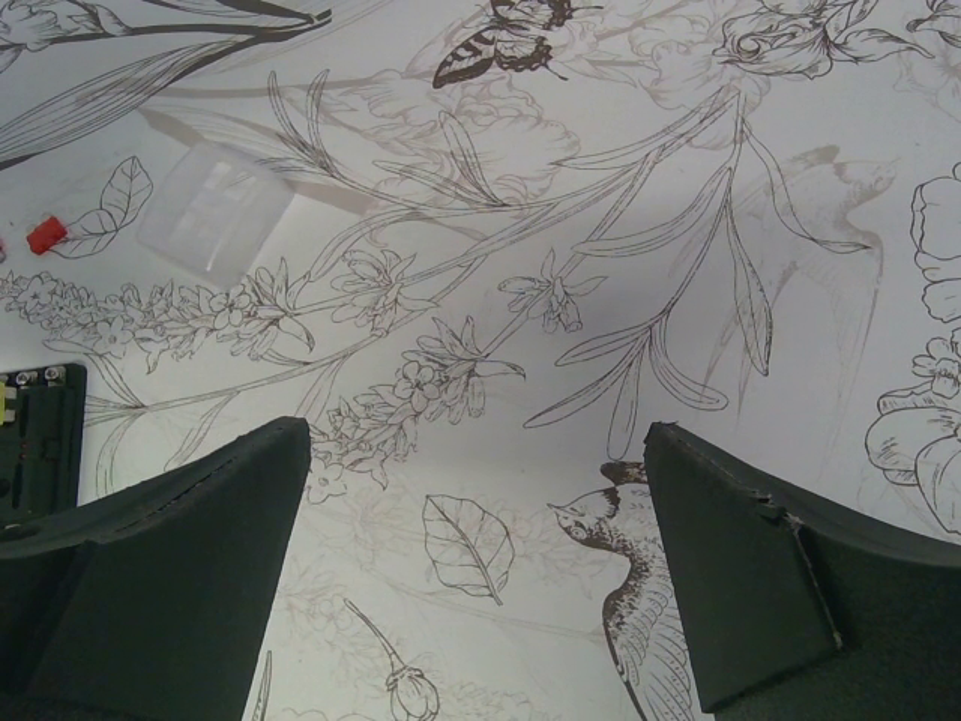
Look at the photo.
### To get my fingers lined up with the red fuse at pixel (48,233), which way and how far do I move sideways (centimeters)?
left: 22.1 centimeters

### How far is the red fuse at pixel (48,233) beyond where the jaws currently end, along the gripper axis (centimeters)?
16.4 centimeters

